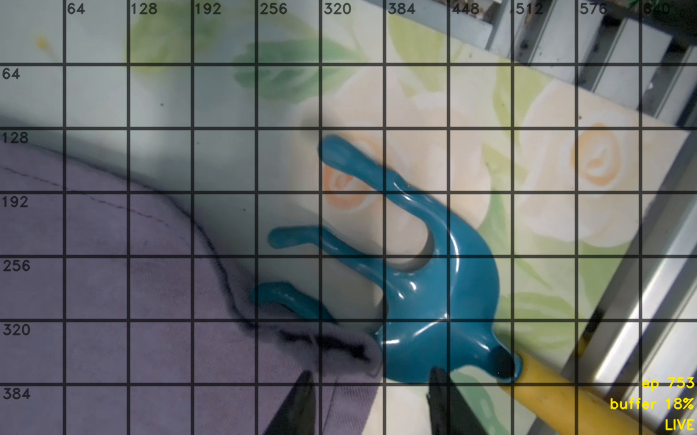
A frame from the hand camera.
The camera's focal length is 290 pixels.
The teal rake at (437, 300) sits 12 cm from the camera.
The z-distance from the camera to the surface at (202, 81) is 12 cm.
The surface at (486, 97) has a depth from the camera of 11 cm.
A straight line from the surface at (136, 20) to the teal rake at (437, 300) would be 15 cm long.
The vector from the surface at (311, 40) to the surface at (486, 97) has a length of 7 cm.
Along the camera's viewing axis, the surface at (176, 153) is 13 cm out.
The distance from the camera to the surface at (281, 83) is 12 cm.
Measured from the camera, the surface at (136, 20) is 12 cm away.
